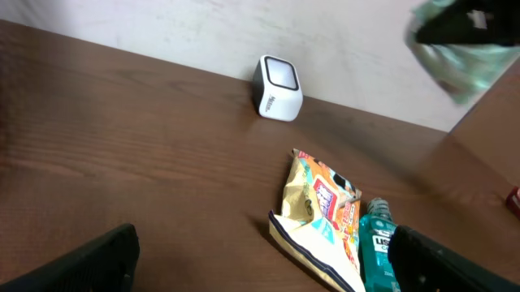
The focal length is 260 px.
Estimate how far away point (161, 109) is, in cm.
42.8
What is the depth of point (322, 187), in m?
0.349
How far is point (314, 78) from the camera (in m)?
0.687
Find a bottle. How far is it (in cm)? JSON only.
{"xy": [376, 223], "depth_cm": 35.6}
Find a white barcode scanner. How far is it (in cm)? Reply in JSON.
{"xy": [277, 88], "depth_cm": 50.9}
